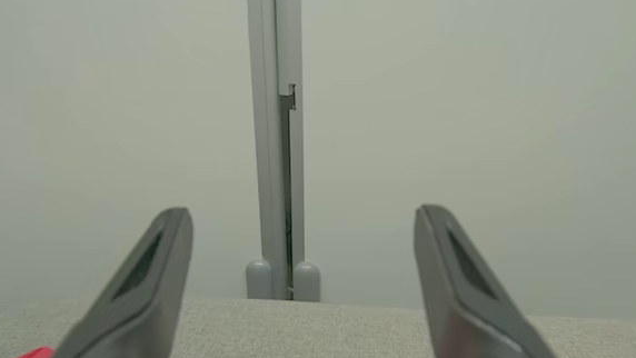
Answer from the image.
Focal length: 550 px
Pixel (x=290, y=322) or pixel (x=632, y=146): which one is farther away from the camera? Answer in a sentence.
=> Ranking pixel (x=290, y=322) and pixel (x=632, y=146) by depth, the farther comes out as pixel (x=632, y=146).
What distance is there between pixel (x=534, y=281) and pixel (x=384, y=136)? No need to be exact. Answer in a sentence.
=> distance from pixel (x=534, y=281) to pixel (x=384, y=136) is roughly 29 centimeters
Estimate the distance from the camera to pixel (x=280, y=112). No need to be exact. Answer in a sentence.
=> Pixel (x=280, y=112) appears at a camera distance of 75 centimeters.
How far does pixel (x=530, y=90) sit from pixel (x=280, y=112)? No need to be exact. Answer in a sentence.
=> The distance of pixel (x=280, y=112) from pixel (x=530, y=90) is about 32 centimeters.
I want to know how far pixel (x=534, y=281) is from the camera. No need to be exact. Answer in a sentence.
=> Along the camera's viewing axis, pixel (x=534, y=281) is 77 centimeters out.
Work out how far pixel (x=43, y=28) is from the camera's viewpoint. No need to be exact. Answer in a sentence.
=> Pixel (x=43, y=28) lies at roughly 73 centimeters from the camera.
